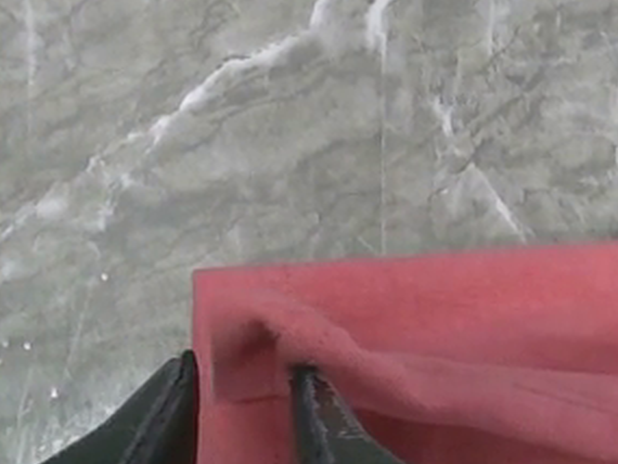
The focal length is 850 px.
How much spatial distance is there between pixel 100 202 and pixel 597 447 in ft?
0.450

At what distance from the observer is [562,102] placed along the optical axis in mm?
226

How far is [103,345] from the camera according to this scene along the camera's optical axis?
0.213 m

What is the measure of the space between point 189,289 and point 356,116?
6.3 cm

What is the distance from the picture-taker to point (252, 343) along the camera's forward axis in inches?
8.08

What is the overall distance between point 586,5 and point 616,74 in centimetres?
2.1

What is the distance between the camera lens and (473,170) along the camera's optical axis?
22.3cm

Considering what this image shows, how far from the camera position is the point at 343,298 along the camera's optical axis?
210mm

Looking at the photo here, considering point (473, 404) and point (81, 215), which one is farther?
point (81, 215)

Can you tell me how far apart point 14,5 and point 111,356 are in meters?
0.103

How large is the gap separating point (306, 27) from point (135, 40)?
4.7 cm

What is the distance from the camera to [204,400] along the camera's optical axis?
8.07 inches

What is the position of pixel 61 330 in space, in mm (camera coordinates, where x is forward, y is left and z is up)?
(214, 63, -25)

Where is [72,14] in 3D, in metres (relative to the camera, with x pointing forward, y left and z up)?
(0.235, 0.065, 0.060)

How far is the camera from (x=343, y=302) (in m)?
0.210

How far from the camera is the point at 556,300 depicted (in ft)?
0.685

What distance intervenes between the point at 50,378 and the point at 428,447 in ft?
0.313

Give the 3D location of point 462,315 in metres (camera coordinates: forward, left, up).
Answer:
(0.209, -0.037, -0.021)

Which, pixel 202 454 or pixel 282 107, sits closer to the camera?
pixel 202 454

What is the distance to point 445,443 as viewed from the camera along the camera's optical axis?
19.9 cm
